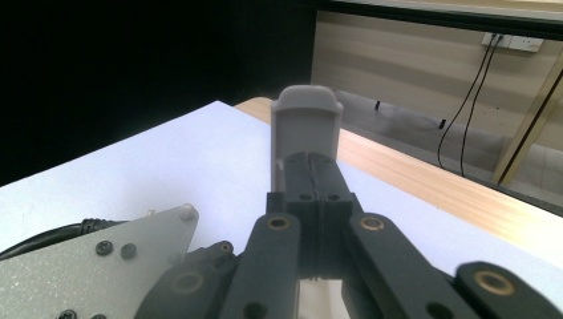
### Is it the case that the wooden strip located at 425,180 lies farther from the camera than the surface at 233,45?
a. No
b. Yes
a.

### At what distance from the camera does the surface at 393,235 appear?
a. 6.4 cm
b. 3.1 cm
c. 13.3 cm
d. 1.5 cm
a.

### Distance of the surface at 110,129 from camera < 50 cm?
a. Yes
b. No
b.

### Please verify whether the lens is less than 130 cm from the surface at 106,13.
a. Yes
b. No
a.

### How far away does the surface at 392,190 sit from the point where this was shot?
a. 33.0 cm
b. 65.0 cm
a.

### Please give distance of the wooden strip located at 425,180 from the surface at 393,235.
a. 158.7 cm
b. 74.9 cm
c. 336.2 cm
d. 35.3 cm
d.

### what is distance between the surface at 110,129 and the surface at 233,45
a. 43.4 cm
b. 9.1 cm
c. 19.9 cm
a.

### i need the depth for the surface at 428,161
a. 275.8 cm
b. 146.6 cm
b.

